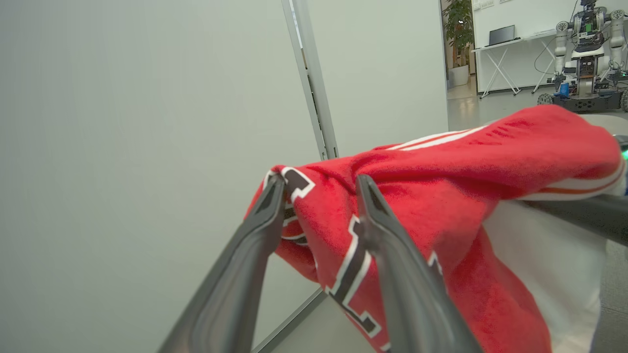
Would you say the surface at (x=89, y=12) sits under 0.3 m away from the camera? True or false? False
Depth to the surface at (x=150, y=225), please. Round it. 49 cm
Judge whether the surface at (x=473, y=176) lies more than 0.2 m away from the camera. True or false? False
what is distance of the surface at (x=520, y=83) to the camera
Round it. 264 cm
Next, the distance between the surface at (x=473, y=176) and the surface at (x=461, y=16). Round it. 466 cm
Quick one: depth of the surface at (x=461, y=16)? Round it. 341 cm
